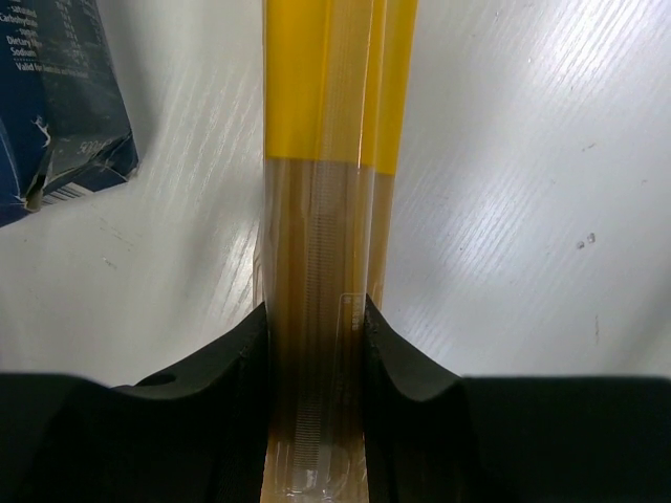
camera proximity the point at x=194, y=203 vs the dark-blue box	The dark-blue box.
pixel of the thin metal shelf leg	No thin metal shelf leg in this image.
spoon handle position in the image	No spoon handle in this image.
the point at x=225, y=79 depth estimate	16 cm.
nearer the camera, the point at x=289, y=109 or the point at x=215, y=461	The point at x=215, y=461.
